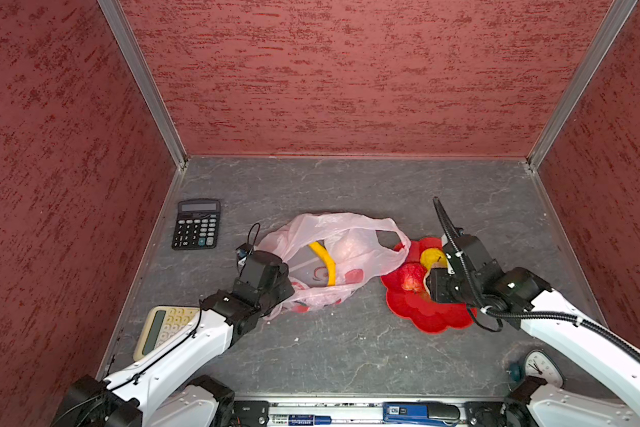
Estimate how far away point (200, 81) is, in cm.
104.2
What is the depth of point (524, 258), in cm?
101.4
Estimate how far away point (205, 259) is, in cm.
100.2
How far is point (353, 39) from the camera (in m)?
0.943
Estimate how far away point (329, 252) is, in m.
0.943
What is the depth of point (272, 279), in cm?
68.8
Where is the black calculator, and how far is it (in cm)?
(197, 225), 103.9 cm
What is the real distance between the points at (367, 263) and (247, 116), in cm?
59.0
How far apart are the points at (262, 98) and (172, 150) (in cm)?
37.6
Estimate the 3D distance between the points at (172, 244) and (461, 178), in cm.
88.7
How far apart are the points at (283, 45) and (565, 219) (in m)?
0.965
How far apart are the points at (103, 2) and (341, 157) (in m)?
0.751
